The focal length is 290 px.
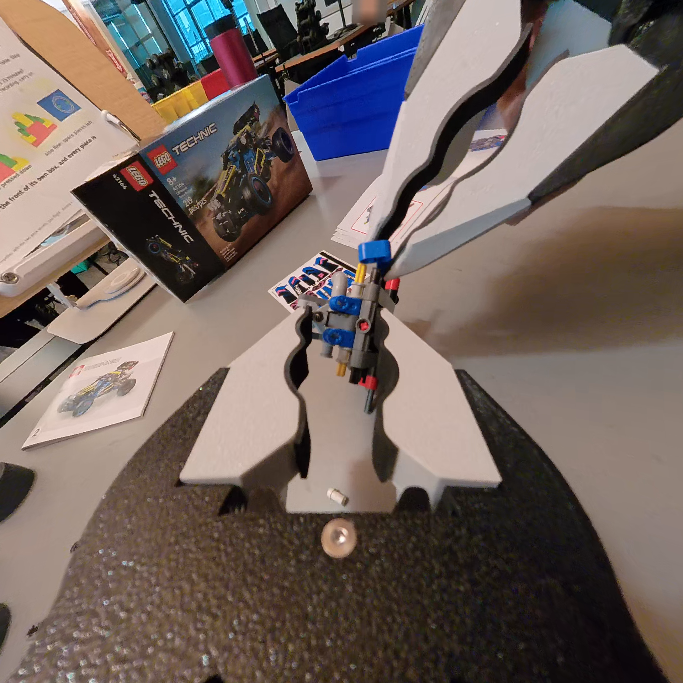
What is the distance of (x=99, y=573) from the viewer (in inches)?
1.92

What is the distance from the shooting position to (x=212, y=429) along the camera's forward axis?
0.244ft

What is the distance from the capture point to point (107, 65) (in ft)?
1.159

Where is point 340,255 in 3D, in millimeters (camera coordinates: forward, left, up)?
(312, 1, 94)

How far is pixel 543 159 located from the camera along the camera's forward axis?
98 mm

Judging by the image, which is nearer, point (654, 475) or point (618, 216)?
point (654, 475)

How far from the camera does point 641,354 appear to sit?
0.506ft

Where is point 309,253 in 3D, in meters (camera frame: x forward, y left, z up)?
(0.334, 0.038, 0.102)

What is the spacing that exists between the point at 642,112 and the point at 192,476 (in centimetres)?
15.7

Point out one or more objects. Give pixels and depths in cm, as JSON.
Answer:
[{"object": "booklet", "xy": [100, 388], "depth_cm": 29.5}, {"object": "lego box", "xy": [207, 185], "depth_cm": 32.5}, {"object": "blue beam", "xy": [374, 251], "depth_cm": 13.3}, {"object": "sticker sheet", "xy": [314, 277], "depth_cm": 30.1}, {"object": "grey table", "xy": [229, 295], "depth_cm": 33.4}]

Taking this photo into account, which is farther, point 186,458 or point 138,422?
point 138,422

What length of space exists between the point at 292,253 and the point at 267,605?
34.2cm

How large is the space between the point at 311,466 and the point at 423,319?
131 millimetres

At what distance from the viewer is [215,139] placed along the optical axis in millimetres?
319

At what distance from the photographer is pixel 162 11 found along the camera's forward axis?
481.8 cm

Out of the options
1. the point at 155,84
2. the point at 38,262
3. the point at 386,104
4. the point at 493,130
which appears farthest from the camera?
the point at 155,84

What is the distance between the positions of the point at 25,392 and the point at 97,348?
3.68 inches

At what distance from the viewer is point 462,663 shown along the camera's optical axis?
0.124 ft
